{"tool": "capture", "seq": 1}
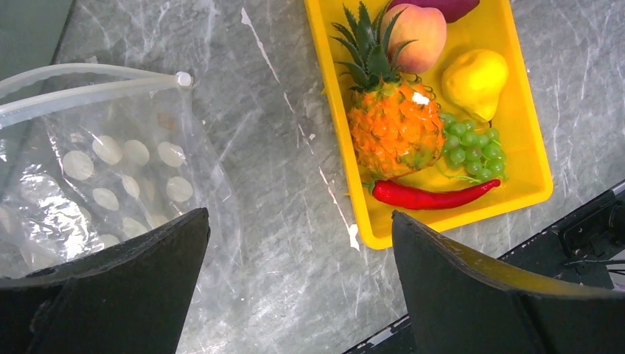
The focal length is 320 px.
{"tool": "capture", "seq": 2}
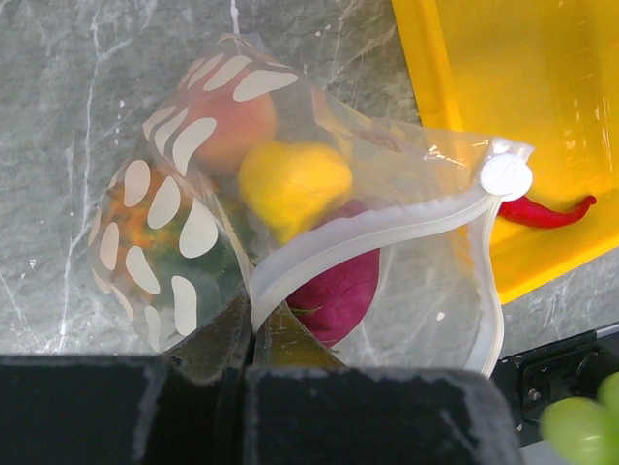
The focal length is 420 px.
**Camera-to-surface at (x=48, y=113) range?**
301 mm

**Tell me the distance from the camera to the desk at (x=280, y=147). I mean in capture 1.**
384 mm

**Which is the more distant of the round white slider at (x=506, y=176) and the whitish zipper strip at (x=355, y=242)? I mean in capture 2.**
the round white slider

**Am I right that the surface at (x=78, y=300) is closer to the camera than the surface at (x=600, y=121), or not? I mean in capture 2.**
yes

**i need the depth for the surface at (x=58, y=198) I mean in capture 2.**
313 mm

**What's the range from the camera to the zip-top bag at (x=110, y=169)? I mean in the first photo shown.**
319 mm

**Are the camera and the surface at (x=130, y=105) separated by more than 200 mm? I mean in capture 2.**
yes

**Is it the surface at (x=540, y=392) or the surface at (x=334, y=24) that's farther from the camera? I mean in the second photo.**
the surface at (x=540, y=392)

